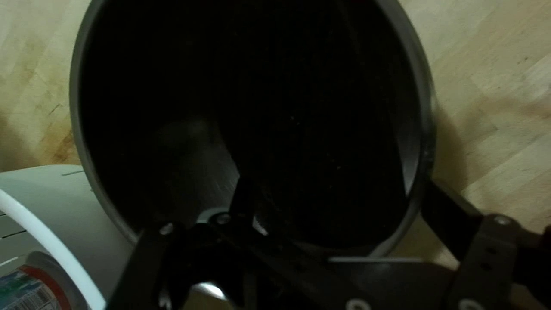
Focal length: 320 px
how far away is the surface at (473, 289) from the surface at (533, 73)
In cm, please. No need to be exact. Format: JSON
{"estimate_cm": 22}

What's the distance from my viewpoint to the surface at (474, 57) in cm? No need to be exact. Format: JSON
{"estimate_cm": 23}

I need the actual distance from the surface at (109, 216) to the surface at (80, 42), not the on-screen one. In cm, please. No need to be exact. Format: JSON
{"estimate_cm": 11}

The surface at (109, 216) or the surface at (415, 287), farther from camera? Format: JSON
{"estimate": "surface at (109, 216)"}

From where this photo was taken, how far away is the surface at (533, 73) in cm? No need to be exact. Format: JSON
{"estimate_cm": 23}

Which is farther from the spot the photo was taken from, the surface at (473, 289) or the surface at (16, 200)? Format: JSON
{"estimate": "surface at (16, 200)"}

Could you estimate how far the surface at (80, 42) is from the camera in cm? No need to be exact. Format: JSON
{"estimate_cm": 19}

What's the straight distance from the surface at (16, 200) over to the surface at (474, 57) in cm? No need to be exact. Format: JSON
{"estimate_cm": 32}

